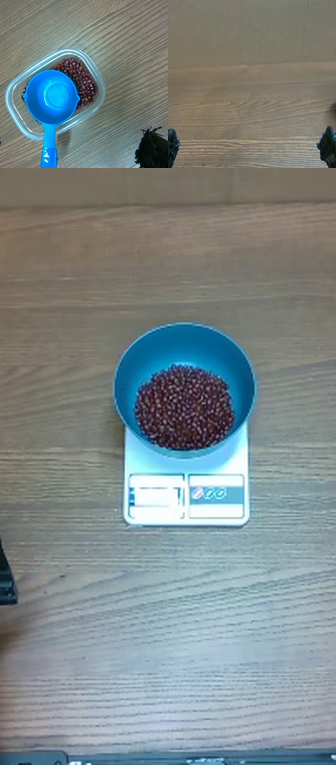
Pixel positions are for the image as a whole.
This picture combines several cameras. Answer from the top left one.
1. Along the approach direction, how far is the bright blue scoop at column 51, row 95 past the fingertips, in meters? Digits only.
0.166
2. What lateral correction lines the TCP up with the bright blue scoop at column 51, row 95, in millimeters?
32 to the left
